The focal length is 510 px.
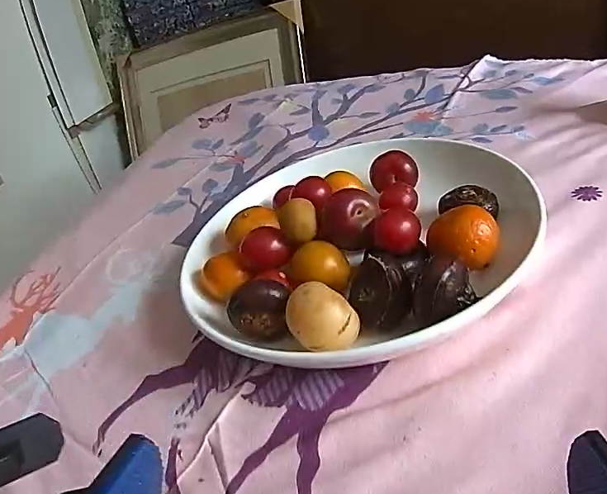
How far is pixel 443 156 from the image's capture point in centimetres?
41.1

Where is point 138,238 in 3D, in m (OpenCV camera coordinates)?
(-0.170, -0.011, 0.505)

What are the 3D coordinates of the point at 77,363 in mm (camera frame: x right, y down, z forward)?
(-181, 87, 368)

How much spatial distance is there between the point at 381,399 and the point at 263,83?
1.243 m

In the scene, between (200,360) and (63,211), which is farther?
(63,211)

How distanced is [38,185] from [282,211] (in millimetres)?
1337

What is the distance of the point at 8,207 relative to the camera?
1.296m

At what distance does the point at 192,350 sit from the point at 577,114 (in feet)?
1.490

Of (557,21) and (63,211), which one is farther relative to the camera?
(63,211)

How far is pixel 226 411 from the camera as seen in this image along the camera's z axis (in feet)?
0.941

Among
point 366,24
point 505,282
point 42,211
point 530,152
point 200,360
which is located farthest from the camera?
point 42,211

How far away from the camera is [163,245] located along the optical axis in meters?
0.479

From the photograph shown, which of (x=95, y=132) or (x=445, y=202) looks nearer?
(x=445, y=202)

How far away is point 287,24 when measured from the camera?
1.288m

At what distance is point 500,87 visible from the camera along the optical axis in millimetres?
584

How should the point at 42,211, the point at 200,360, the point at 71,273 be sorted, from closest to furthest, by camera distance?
1. the point at 200,360
2. the point at 71,273
3. the point at 42,211

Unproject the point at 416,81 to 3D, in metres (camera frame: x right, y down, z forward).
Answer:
(0.148, -0.227, 0.654)

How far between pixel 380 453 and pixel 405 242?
0.126 metres

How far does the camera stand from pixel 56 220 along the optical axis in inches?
57.37

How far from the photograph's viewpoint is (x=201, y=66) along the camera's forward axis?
1435 millimetres

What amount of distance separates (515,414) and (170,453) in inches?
7.60

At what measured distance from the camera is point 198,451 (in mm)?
267

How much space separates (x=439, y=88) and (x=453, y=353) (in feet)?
1.454
